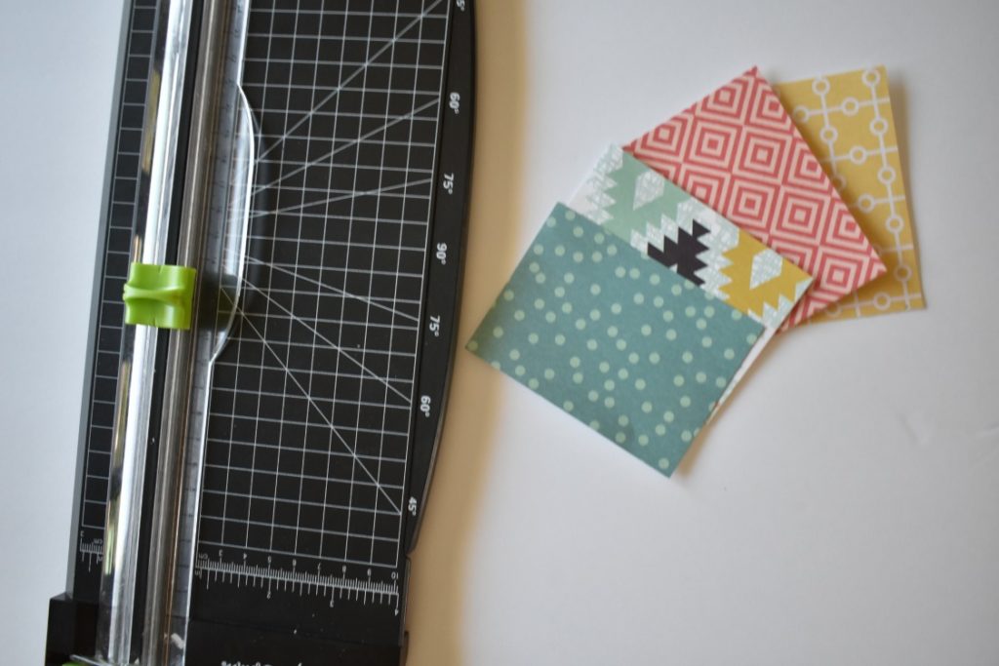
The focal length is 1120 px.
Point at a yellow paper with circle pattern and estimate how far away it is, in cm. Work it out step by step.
Position in the image: (861, 178)
Edge pixels: (835, 75), (898, 310)
Apparent size = sqrt((898 - 835)**2 + (310 - 75)**2) = 243 px
True size ~ 9.9 cm
Distance from the camera = focal length * true size / apparent size = 1120 * 9.9 / 243 = 45.6 cm
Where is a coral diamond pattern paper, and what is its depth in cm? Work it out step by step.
Position in the image: (765, 185)
Edge pixels: (690, 108), (863, 284)
Apparent size = sqrt((863 - 690)**2 + (284 - 108)**2) = 247 px
True size ~ 10.1 cm
Distance from the camera = focal length * true size / apparent size = 1120 * 10.1 / 247 = 45.8 cm
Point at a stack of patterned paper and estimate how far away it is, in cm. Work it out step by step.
Position in the image: (707, 255)
Edge pixels: (524, 383), (891, 124)
Apparent size = sqrt((891 - 524)**2 + (383 - 124)**2) = 449 px
True size ~ 18.5 cm
Distance from the camera = focal length * true size / apparent size = 1120 * 18.5 / 449 = 46.1 cm
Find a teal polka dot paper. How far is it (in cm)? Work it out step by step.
Position in the image: (615, 338)
Edge pixels: (512, 277), (716, 401)
Apparent size = sqrt((716 - 512)**2 + (401 - 277)**2) = 239 px
True size ~ 9.9 cm
Distance from the camera = focal length * true size / apparent size = 1120 * 9.9 / 239 = 46.4 cm
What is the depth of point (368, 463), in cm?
46.6
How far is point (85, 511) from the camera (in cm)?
47.8
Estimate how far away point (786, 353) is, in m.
0.46
